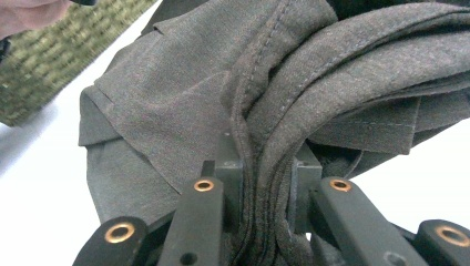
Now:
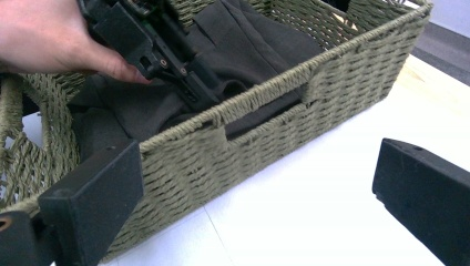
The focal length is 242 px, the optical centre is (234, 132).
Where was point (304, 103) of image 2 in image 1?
out of view
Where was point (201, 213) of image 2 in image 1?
[91, 67]
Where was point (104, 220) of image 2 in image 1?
on the gripper
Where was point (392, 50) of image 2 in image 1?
out of view
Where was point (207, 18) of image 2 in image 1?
out of view
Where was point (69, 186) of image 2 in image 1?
on the gripper
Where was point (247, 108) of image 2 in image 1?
out of view
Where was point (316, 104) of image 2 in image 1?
out of view
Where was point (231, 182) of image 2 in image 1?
[104, 30]
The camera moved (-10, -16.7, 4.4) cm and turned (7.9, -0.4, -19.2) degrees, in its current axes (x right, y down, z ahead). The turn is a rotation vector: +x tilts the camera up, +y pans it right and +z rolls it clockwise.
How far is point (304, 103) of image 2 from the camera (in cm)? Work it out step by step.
Same point in image 1: out of view, so can't triangulate
Depth ≈ 21.8 cm
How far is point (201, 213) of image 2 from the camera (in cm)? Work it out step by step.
Same point in image 1: (91, 67)
Lens distortion: small
With the camera's turn undone = (91, 67) rotated by (-7.9, 0.4, 19.2) degrees = (121, 60)
Parallax in y = 60 − 213 = -153 px
Pixels from centre = 60 − 132 = -72 px
Depth = (focal length × move down − pixels from centre × move ahead) ÷ parallax = (242 × (-16.7) − (-72) × 4.4) ÷ (-153) = (-4041.4 − (-316.8)) ÷ (-153) = -3724.6 ÷ (-153) = 24.3 cm
